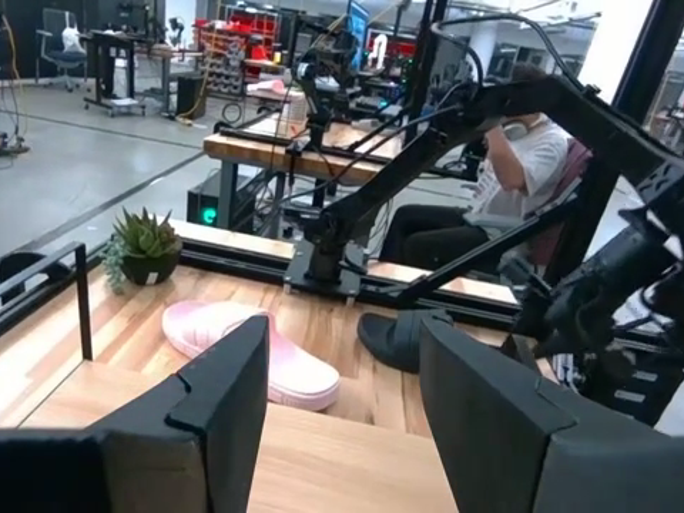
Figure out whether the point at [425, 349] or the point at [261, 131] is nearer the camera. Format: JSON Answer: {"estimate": "point at [425, 349]"}
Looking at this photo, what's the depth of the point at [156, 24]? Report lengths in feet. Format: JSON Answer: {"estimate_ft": 16}
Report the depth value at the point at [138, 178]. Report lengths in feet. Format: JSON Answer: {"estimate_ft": 13}
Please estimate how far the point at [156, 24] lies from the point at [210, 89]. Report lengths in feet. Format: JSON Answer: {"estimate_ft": 3}
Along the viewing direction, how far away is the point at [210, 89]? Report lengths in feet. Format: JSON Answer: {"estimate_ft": 17}
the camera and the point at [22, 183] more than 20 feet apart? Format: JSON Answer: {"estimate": false}
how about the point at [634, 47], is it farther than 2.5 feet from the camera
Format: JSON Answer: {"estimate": false}
